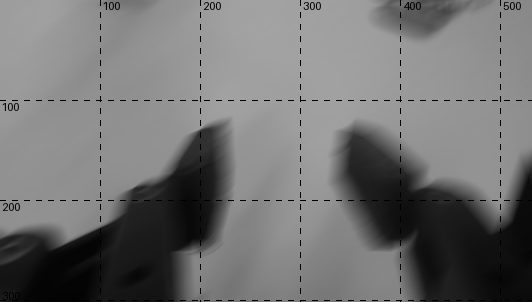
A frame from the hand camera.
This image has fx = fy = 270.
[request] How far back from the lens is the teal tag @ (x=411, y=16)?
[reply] 20.5 centimeters.
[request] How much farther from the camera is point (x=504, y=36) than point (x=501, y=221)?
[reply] 3.9 centimeters.
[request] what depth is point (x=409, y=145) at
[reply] 18.2 centimeters.
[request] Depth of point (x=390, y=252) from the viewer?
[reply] 16.3 centimeters.
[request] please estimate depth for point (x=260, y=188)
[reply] 16.7 centimeters.
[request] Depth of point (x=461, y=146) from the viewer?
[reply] 18.5 centimeters.
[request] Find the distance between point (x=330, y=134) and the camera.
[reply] 18.0 centimeters.
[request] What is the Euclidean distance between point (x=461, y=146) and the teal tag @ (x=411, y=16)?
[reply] 10.4 centimeters.
